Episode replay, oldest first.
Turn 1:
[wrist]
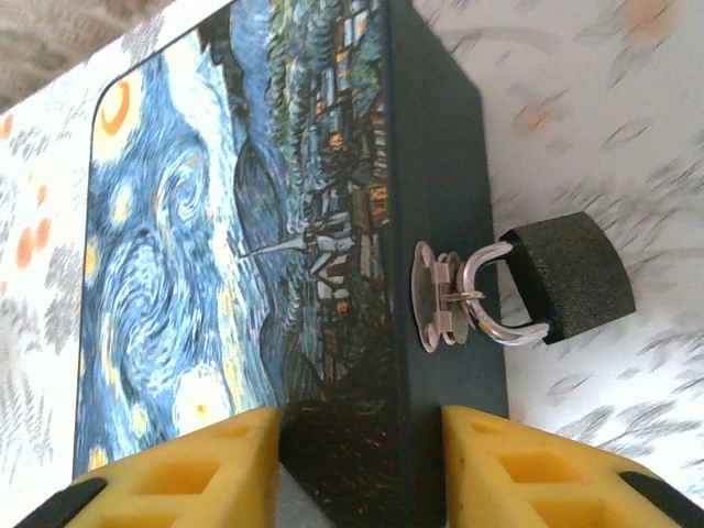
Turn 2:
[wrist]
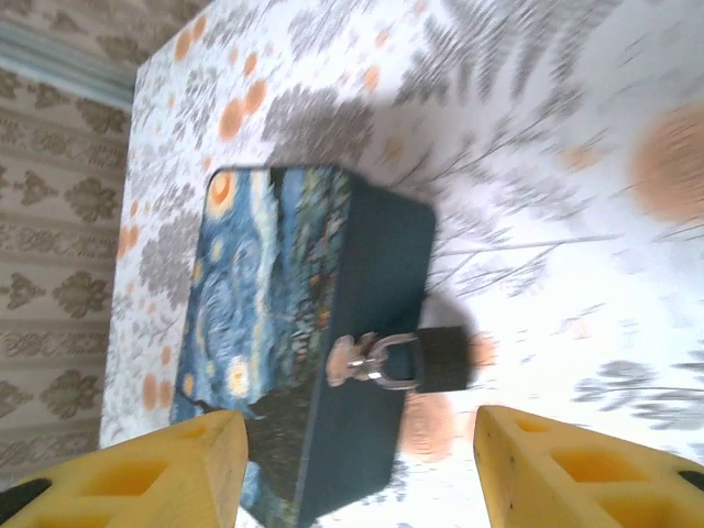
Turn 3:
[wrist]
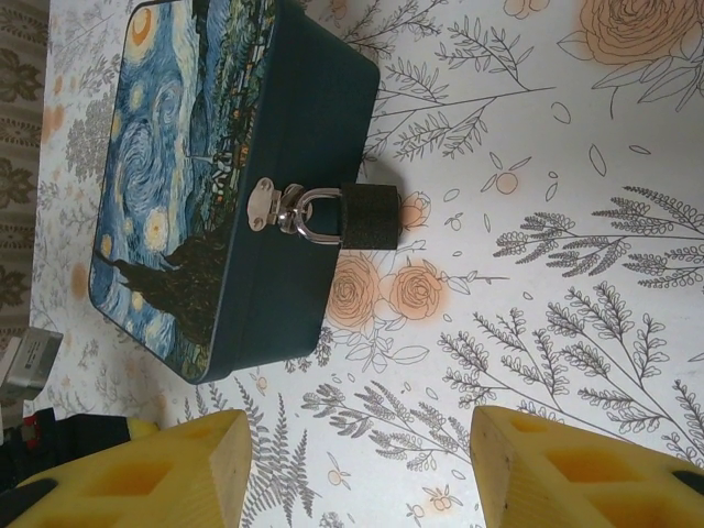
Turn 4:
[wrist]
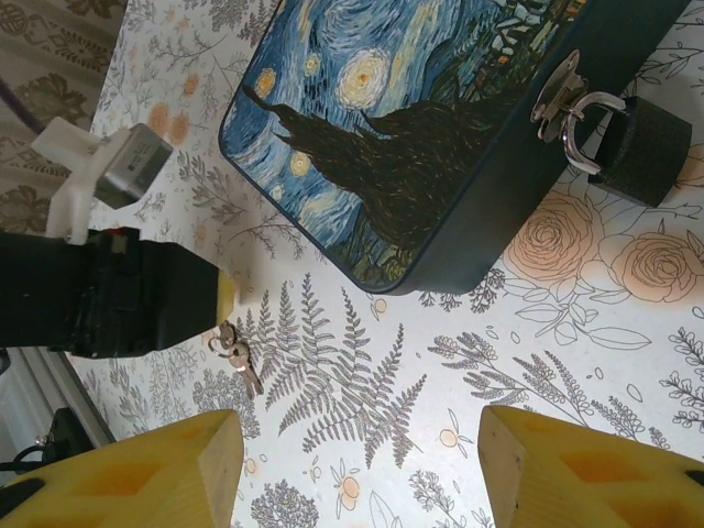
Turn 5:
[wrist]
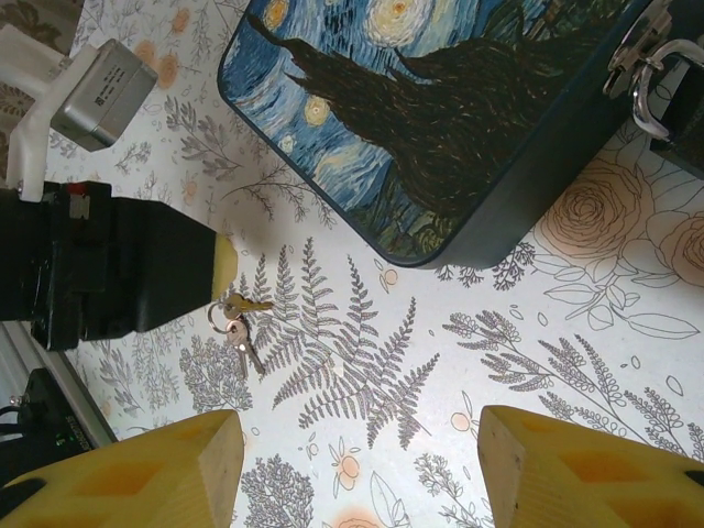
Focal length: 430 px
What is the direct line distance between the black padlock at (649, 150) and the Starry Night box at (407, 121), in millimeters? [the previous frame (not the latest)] Straight line: 85 millimetres.
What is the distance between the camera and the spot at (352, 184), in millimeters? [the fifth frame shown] That's 137 millimetres.
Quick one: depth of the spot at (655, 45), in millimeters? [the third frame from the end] The depth is 153 millimetres.
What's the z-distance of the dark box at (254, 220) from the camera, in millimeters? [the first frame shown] 105 millimetres, roughly.
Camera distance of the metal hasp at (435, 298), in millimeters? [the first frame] Maybe 91 millimetres.
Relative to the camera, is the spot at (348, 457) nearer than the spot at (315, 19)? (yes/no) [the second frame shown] yes
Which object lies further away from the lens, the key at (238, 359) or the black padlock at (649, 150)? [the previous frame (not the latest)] It's the key.
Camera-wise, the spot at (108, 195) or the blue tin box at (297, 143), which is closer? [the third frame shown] The blue tin box at (297, 143) is the nearer one.
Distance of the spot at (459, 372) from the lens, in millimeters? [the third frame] Somewhere near 195 millimetres.
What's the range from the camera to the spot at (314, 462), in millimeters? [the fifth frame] Roughly 233 millimetres from the viewpoint.
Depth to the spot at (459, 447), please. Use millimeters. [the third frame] The camera is 194 millimetres from the spot at (459, 447).
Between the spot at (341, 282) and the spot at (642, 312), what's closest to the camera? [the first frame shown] The spot at (341, 282) is the nearer one.
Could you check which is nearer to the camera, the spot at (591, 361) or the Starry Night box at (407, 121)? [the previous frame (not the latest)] The closer one is the Starry Night box at (407, 121).
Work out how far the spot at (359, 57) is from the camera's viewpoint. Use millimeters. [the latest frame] The depth is 138 millimetres.
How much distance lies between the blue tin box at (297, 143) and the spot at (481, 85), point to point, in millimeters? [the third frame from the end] Approximately 87 millimetres.
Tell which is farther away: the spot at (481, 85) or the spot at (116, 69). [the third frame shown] That would be the spot at (116, 69).
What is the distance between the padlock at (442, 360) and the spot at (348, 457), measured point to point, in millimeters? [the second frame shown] About 66 millimetres.
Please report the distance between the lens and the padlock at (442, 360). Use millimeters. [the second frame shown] 208 millimetres.
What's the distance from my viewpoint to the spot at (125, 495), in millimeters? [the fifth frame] Approximately 61 millimetres.
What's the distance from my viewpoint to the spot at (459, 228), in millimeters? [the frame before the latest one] 144 millimetres.
